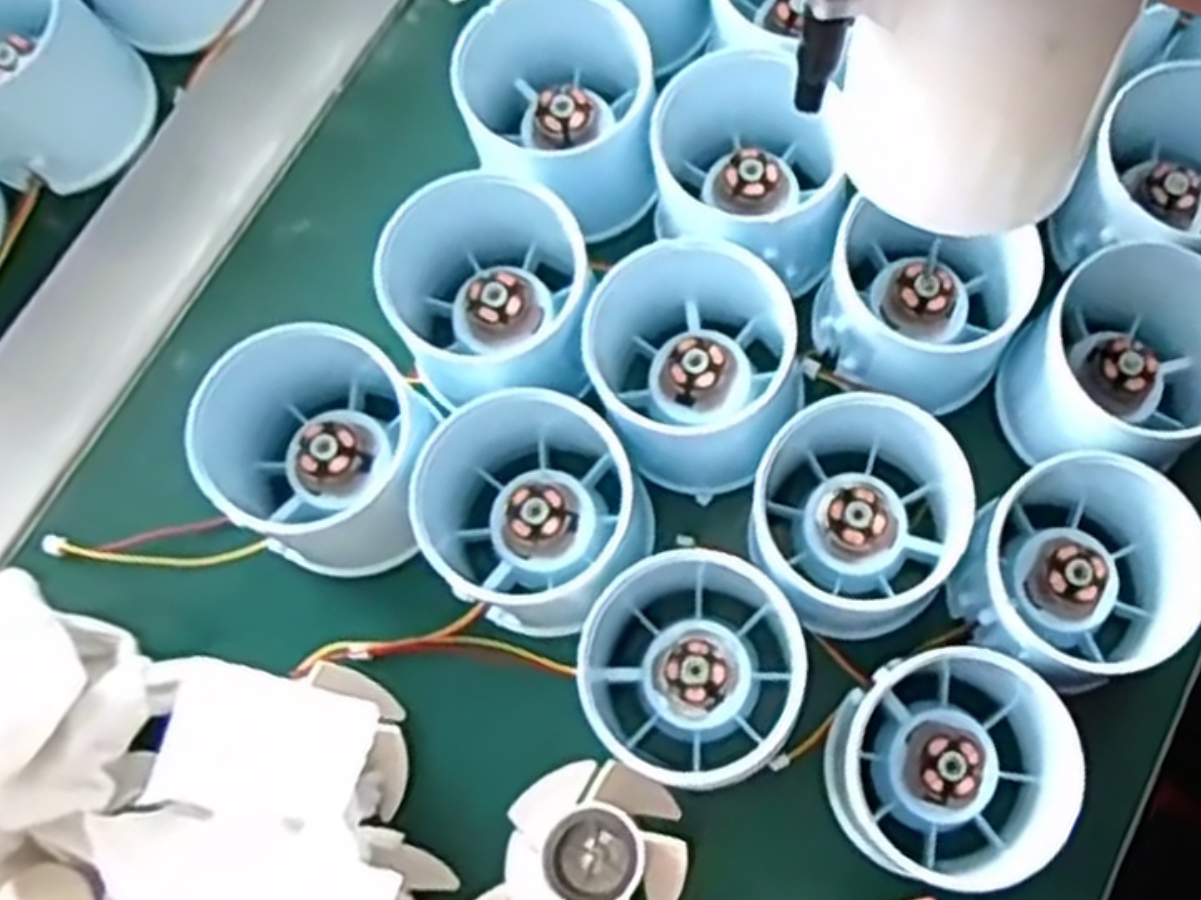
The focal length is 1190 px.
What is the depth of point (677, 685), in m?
0.268
